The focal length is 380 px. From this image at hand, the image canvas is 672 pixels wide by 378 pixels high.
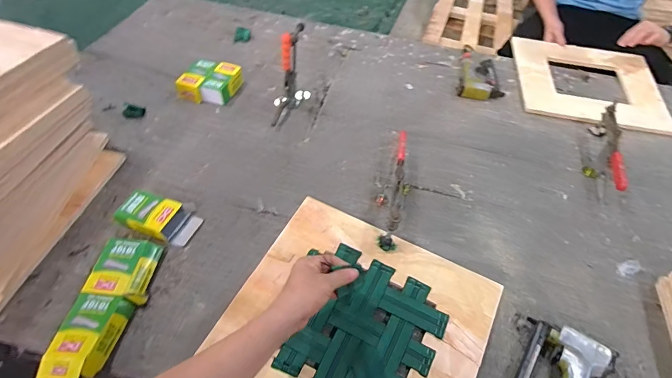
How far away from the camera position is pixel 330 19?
2.498m

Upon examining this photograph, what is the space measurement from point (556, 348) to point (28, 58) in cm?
102.3

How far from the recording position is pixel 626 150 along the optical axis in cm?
99.1

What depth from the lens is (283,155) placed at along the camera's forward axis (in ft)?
3.086

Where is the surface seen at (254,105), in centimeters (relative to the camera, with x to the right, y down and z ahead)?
(-22.2, -23.0, 105.1)

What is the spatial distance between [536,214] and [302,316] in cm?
61.2

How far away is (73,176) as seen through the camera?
800 mm

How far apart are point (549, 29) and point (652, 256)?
90.8cm

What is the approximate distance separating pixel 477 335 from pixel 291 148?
1.939 ft

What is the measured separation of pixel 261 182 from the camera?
2.885ft

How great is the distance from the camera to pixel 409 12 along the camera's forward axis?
8.514ft

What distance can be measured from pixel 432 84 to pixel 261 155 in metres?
0.586

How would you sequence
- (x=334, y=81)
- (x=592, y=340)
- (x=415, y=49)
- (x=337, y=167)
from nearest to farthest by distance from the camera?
(x=592, y=340)
(x=337, y=167)
(x=334, y=81)
(x=415, y=49)

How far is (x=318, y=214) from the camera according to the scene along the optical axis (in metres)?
0.812

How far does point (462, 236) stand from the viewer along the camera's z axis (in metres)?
0.806

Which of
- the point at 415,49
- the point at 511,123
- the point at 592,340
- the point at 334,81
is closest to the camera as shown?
the point at 592,340

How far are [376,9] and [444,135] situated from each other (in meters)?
1.879

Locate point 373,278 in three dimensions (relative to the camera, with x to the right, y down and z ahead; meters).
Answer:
(0.073, 0.171, 0.721)

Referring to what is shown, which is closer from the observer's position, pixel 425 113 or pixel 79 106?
pixel 79 106

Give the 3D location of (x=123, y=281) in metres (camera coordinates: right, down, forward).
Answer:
(-0.381, 0.167, 0.691)

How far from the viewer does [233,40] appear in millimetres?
1276

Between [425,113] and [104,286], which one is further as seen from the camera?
[425,113]

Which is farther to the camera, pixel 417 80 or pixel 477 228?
pixel 417 80
